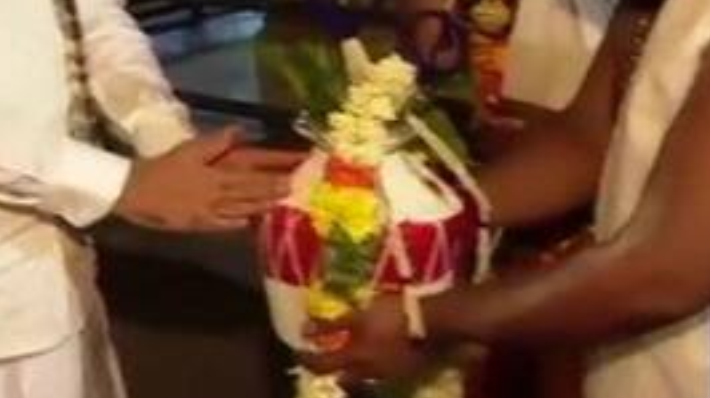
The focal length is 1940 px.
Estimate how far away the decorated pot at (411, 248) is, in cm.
217.2
